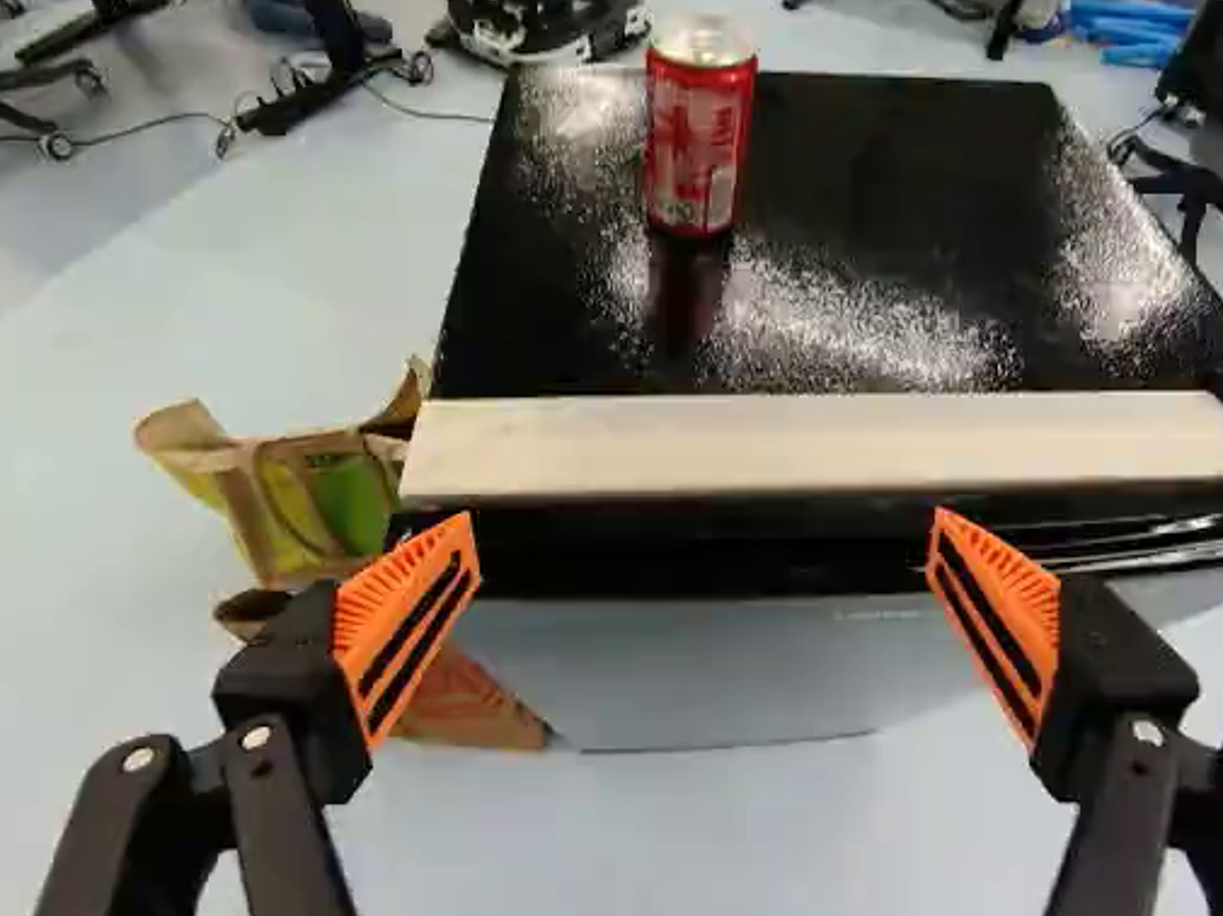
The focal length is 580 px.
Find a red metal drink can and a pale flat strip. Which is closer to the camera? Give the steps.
Red metal drink can: at (696, 127), depth ≈ 31.0 cm
Pale flat strip: at (843, 442), depth ≈ 27.8 cm
Comparison: 27.8 < 31.0
Closer: pale flat strip
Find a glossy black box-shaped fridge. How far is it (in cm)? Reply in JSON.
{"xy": [940, 233], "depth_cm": 38.4}
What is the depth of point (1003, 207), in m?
0.406
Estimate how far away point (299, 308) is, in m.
1.336
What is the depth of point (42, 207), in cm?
148.5
